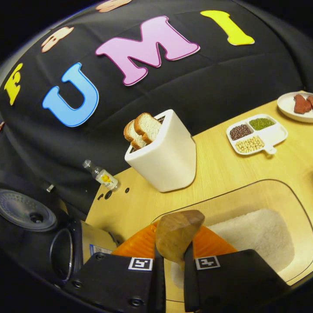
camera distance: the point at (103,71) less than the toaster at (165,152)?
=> no
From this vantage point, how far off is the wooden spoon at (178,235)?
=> I'd estimate 8.4 centimeters.
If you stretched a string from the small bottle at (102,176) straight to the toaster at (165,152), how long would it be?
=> I'd say 38.3 centimeters.
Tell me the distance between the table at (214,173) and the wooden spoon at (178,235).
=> About 29.9 centimeters.
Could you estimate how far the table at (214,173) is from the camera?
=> Roughly 34.8 centimeters from the viewpoint.
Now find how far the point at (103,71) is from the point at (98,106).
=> Somewhere around 18.8 centimeters.
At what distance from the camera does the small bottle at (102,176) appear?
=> The camera is 58.1 centimeters from the small bottle at (102,176).
